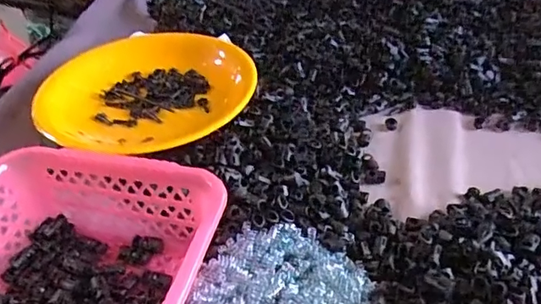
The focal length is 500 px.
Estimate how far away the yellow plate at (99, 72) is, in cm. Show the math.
Opposite edges: (32, 100), (255, 89)
Actual span ≈ 26.4 cm
Apparent span = sqrt((255 - 32)^2 + (100 - 89)^2) = 223 px
Depth = focal length * actual span / apparent span = 500 * 26.4 / 223 = 59.2 cm
